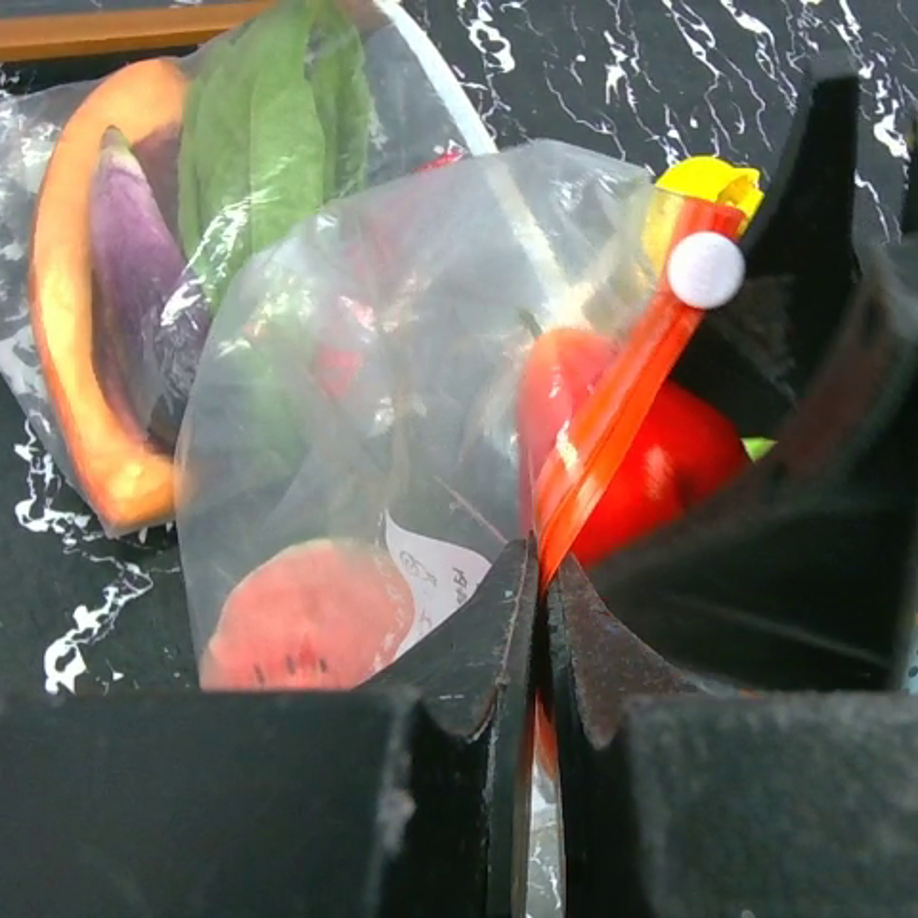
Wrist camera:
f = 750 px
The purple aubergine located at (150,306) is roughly 4.5 cm across.
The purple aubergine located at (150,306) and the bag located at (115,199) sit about 5.7 cm from each other.
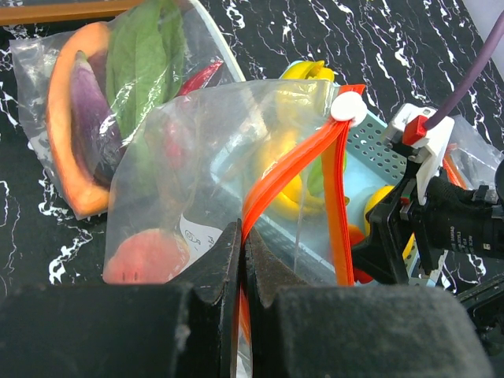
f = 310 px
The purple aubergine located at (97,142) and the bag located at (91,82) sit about 7.4 cm from each other.
